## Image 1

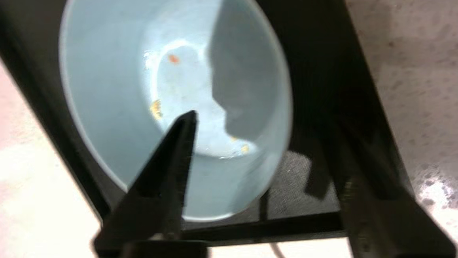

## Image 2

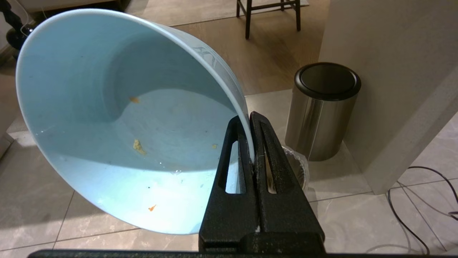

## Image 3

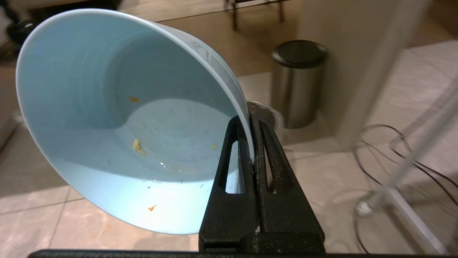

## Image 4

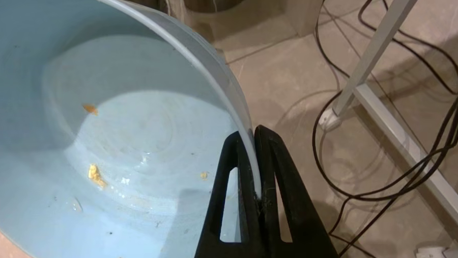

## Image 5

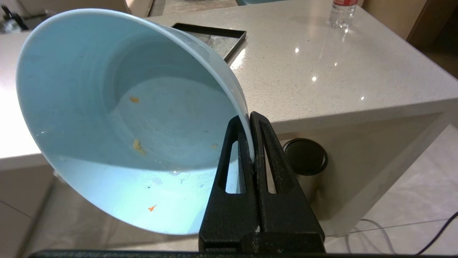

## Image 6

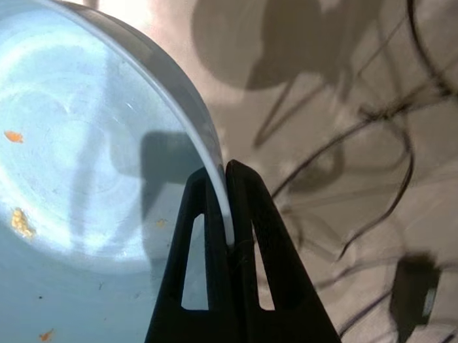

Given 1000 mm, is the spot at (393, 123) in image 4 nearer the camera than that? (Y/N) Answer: Y
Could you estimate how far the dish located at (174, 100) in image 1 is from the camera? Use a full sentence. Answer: Relative to the camera, the dish located at (174, 100) in image 1 sits at a depth of 163 mm.
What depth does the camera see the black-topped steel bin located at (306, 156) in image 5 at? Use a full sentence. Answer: Looking through the camera, the black-topped steel bin located at (306, 156) in image 5 is about 1028 mm away.
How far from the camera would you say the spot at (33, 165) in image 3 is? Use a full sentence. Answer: The z-distance from the camera to the spot at (33, 165) in image 3 is 1018 mm.
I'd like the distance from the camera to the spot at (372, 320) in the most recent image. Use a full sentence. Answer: The spot at (372, 320) in the most recent image has a depth from the camera of 663 mm.
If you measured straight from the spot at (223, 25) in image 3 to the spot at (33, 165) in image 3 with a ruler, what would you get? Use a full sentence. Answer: From the spot at (223, 25) in image 3 to the spot at (33, 165) in image 3 it is 1536 mm.
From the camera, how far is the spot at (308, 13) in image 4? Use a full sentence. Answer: The range from the camera to the spot at (308, 13) in image 4 is 780 mm.
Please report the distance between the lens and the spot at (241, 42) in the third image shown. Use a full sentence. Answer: Seen from the camera, the spot at (241, 42) in the third image shown lies at a depth of 1625 mm.
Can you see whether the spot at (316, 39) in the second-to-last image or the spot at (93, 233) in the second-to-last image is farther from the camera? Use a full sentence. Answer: Of the spot at (316, 39) in the second-to-last image and the spot at (93, 233) in the second-to-last image, the one with the larger depth is the spot at (93, 233) in the second-to-last image.
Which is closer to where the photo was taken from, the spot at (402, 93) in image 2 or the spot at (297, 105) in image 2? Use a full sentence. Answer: Of the spot at (402, 93) in image 2 and the spot at (297, 105) in image 2, the shallower in depth is the spot at (402, 93) in image 2.
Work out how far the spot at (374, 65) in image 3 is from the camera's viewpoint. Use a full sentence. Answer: The estimated depth of the spot at (374, 65) in image 3 from the camera is 663 mm.
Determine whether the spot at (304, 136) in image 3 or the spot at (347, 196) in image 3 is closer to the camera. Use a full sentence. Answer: Between the spot at (304, 136) in image 3 and the spot at (347, 196) in image 3, the lens is nearest to the spot at (347, 196) in image 3.
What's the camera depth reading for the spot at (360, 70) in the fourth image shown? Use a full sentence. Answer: Looking through the camera, the spot at (360, 70) in the fourth image shown is about 558 mm away.
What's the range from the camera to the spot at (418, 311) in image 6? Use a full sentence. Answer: The spot at (418, 311) in image 6 has a depth from the camera of 662 mm.
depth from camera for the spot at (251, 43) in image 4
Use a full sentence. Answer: The camera depth at the spot at (251, 43) in image 4 is 850 mm.
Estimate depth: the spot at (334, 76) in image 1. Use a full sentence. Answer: The image puts the spot at (334, 76) in image 1 at a depth of 135 mm.
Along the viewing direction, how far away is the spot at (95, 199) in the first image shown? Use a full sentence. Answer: The distance from the camera to the spot at (95, 199) in the first image shown comes out to 237 mm.
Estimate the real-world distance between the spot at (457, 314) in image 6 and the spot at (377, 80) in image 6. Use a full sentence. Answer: The spot at (457, 314) in image 6 and the spot at (377, 80) in image 6 are 399 mm apart.
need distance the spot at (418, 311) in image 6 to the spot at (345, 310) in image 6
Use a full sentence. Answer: The spot at (345, 310) in image 6 lies at a distance from the spot at (418, 311) in image 6 of about 113 mm.
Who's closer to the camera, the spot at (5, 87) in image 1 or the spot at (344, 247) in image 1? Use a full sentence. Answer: Between the spot at (5, 87) in image 1 and the spot at (344, 247) in image 1, the one closer to the camera is the spot at (344, 247) in image 1.
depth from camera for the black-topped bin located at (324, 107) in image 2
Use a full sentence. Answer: The camera sees the black-topped bin located at (324, 107) in image 2 at a depth of 699 mm.
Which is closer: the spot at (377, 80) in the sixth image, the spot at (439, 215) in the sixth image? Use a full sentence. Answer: Comparing how far the spot at (377, 80) in the sixth image and the spot at (439, 215) in the sixth image are from the camera, the nearer is the spot at (377, 80) in the sixth image.
